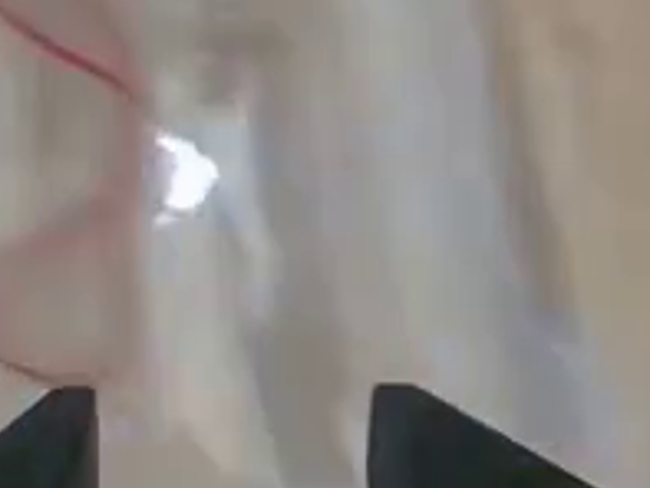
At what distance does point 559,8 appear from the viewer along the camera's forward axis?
0.301m

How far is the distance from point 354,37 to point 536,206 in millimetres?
64

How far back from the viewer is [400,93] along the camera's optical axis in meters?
0.287

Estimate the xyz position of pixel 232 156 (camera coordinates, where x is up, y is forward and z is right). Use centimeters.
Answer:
(2.2, 27.5, -2.4)

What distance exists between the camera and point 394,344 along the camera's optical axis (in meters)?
0.269

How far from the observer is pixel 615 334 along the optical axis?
0.916ft

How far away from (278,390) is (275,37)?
93 millimetres

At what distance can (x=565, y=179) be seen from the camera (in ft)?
0.944

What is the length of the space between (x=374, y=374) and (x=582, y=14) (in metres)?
0.114

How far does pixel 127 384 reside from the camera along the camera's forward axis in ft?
0.837

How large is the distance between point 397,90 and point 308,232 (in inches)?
1.80

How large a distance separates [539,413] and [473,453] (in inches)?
7.31

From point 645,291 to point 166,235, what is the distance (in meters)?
0.121

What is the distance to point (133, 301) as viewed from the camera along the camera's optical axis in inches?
10.26

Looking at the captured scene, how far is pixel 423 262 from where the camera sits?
276 millimetres

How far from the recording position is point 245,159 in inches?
10.83

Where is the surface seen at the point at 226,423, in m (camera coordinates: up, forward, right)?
(-0.043, 0.257, -0.024)

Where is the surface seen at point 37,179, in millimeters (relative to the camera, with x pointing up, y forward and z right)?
(16, 265, -73)
